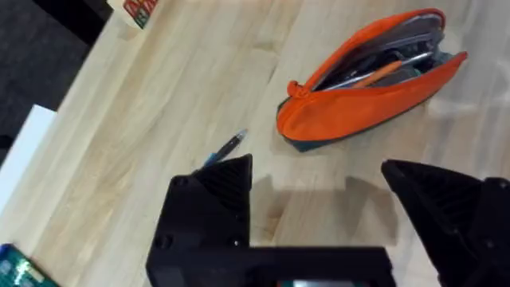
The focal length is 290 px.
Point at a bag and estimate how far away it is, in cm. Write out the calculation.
Location: (388, 68)
Edge pixels: (278, 128), (443, 37)
Size in the image = √((443 - 278)² + (128 - 37)²) = 188 px
Physical size ≈ 23.4 cm
Depth = focal length × physical size / size in the image = 290 × 23.4 / 188 = 36.1 cm
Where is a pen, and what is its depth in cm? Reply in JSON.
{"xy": [220, 154], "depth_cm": 41.2}
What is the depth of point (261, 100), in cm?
42.8
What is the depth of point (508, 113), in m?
0.368
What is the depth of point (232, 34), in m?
0.464
